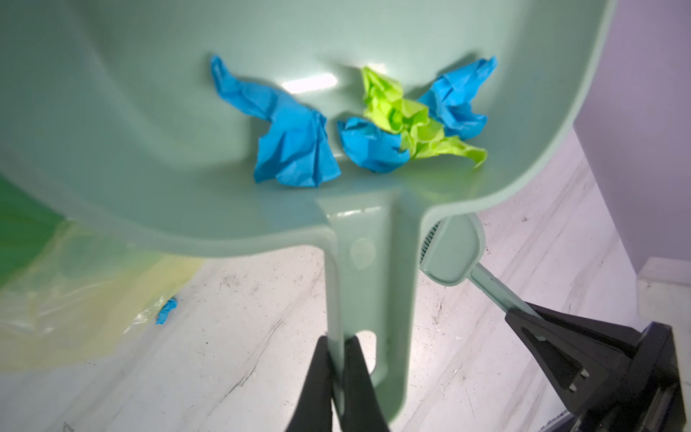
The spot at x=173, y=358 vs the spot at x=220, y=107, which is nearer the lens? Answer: spot at x=220, y=107
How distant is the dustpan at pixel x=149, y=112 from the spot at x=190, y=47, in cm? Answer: 2.0
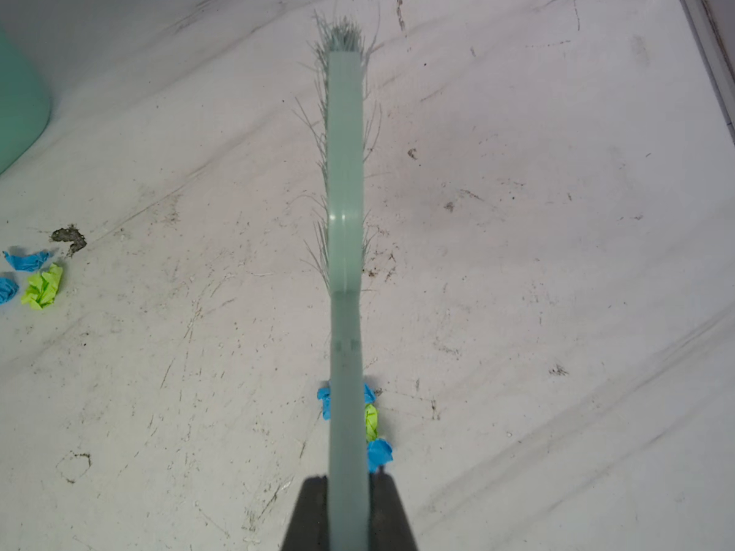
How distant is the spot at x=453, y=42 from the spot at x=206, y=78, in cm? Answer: 23.9
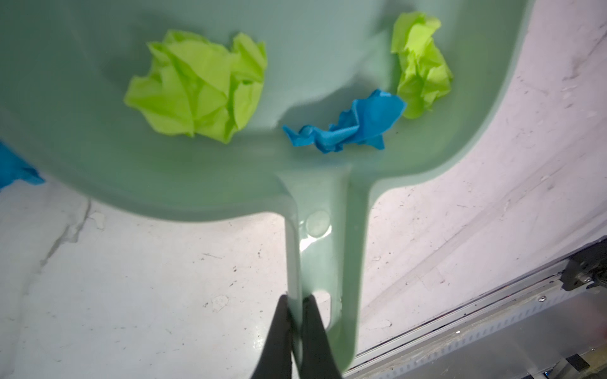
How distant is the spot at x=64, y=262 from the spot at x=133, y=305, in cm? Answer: 4.8
